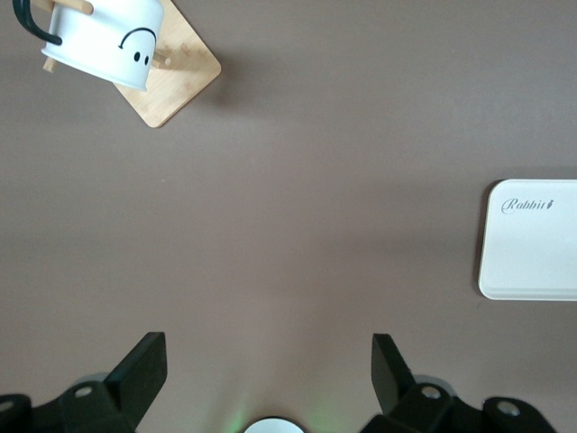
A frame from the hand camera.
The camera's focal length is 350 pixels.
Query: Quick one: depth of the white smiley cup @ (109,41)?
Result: about 31.3 cm
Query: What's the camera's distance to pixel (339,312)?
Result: about 66.5 cm
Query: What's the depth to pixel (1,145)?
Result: about 62.2 cm
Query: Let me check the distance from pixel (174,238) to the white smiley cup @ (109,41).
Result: about 39.0 cm
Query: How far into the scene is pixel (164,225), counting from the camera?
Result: about 64.3 cm
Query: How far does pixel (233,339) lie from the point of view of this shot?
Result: about 68.5 cm
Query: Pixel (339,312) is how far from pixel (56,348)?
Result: about 57.7 cm
